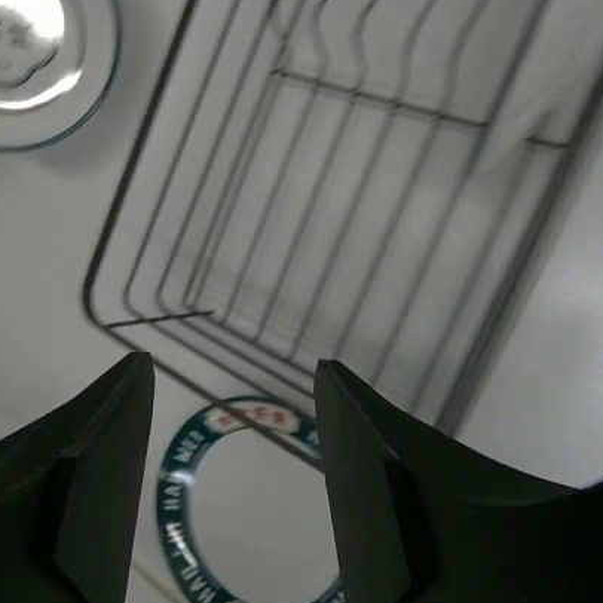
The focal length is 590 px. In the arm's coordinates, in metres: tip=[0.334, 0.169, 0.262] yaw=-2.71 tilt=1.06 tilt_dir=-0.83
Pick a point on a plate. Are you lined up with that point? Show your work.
Plate: pixel (0, 14)
Going straight down, the gripper lands at: (428, 365)
Error right in the picture: about -0.272 m
Error up in the picture: about 0.261 m
Picture right, in the arm's axes = (cos(yaw), sin(yaw)) = (cos(-2.71), sin(-2.71)) = (-0.908, -0.418)
Picture up, in the arm's axes = (-sin(yaw), cos(yaw)) = (0.418, -0.908)
Move = error right * picture right + error up * picture up = -0.272 * (-0.908, -0.418) + 0.261 * (0.418, -0.908) = (0.356, -0.123) m
New position = tip + move = (0.334, 0.169) + (0.356, -0.123) = (0.690, 0.046) m
Length of the move = sqrt(0.356^2 + (-0.123)^2) = 0.377 m
Lined up (within 0.02 m)? 0.377 >= 0.02, so no
